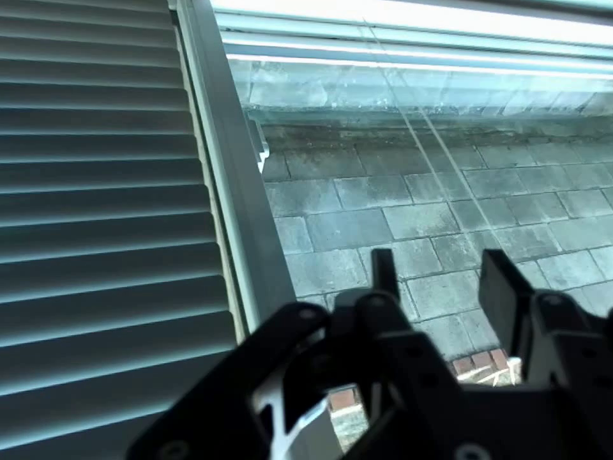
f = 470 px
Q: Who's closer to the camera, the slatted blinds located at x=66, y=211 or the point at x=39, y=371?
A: the point at x=39, y=371
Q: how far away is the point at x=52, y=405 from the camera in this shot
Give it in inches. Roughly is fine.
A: about 8 in
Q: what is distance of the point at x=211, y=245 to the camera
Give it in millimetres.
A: about 271 mm
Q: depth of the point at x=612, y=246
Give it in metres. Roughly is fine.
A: about 2.52 m
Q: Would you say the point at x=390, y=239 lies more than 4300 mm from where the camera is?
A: no
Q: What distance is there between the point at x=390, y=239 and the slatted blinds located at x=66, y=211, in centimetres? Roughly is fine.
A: about 198 cm
